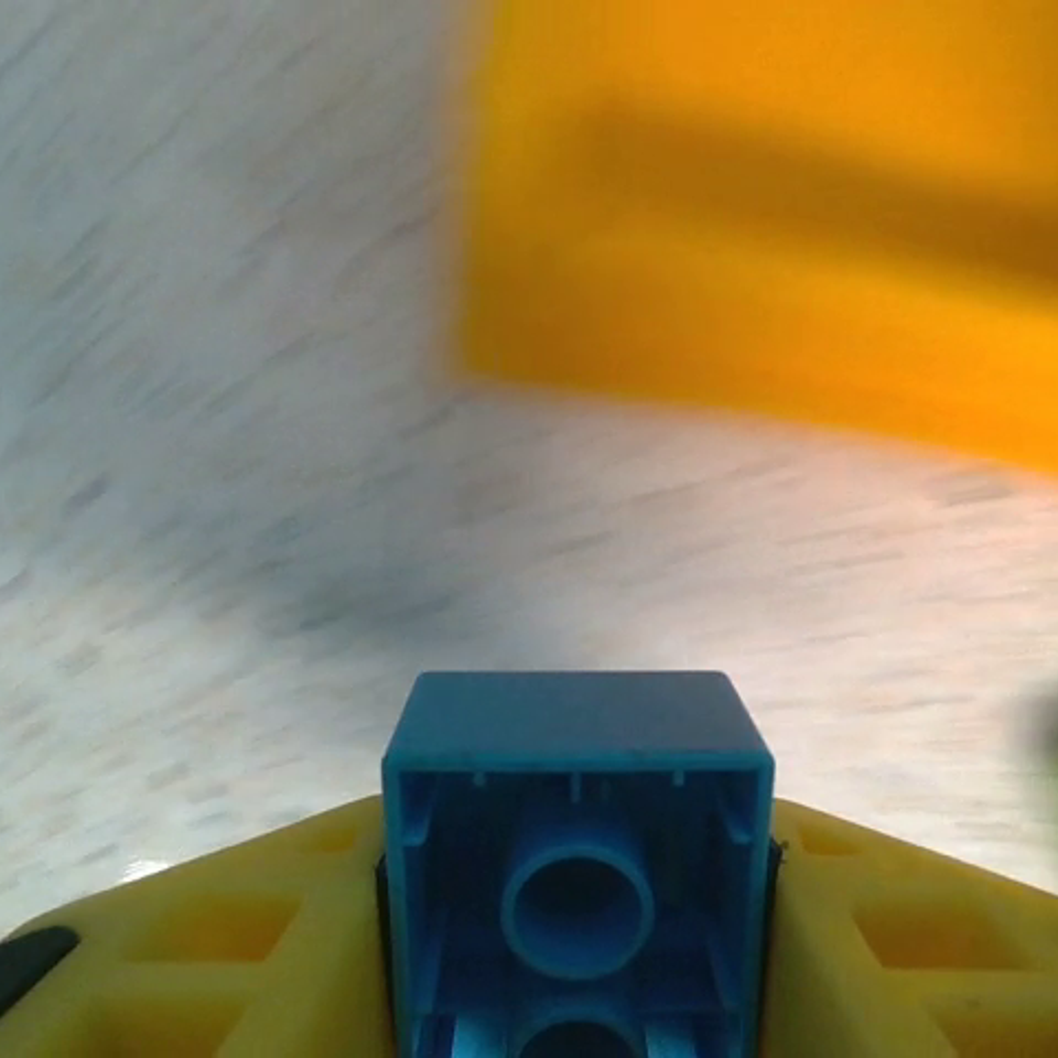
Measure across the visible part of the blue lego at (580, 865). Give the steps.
Physical size ≈ 3.2 cm
Endpoints: (386, 865), (768, 865)
Size in the image = 768 - 386 = 382 px
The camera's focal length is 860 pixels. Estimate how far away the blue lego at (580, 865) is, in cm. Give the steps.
Distance from the camera = focal length × physical size / size in the image = 860 × 3.2 / 382 = 7.2 cm
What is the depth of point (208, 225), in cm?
13.4
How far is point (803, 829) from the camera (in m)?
0.080
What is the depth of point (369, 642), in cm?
14.2
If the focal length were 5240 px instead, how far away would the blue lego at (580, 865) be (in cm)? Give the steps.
Distance from the camera = focal length × physical size / size in the image = 5240 × 3.2 / 382 = 43.9 cm
